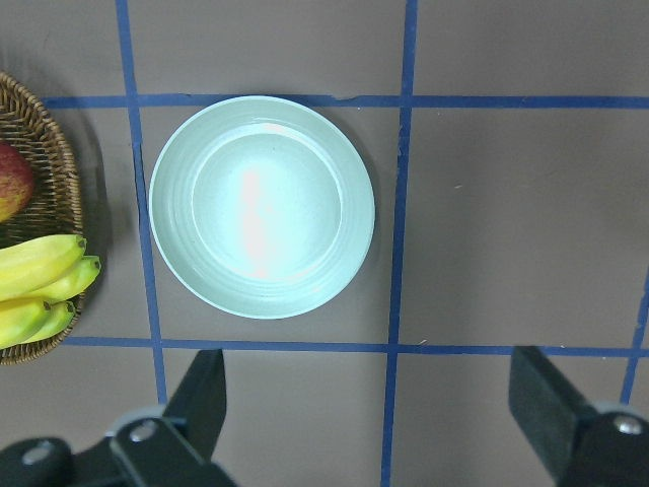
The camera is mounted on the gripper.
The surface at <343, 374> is 0.000 meters above the tabletop.
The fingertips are 0.283 meters off the tabletop.
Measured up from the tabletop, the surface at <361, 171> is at 0.018 meters.
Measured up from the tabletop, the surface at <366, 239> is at 0.022 meters.
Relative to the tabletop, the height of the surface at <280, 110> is 0.018 meters.
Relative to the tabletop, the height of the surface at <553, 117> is 0.000 meters.
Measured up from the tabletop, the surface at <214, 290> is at 0.020 meters.
